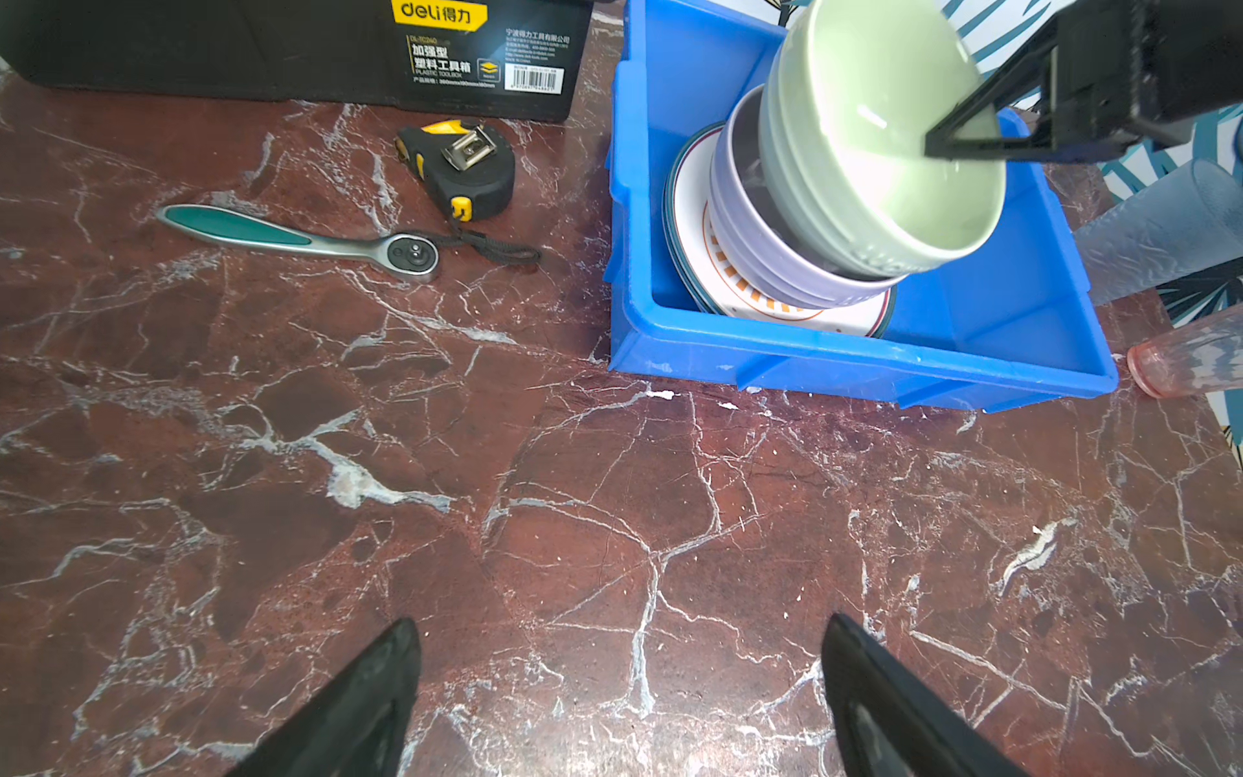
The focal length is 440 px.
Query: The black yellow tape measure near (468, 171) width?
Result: 2.4 inches.
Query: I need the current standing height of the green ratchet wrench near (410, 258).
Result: 0.7 inches.
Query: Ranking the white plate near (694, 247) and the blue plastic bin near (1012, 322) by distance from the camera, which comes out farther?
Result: The blue plastic bin.
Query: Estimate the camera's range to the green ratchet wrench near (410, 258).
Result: 10.9 inches.
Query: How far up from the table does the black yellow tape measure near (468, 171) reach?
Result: 1.4 inches.
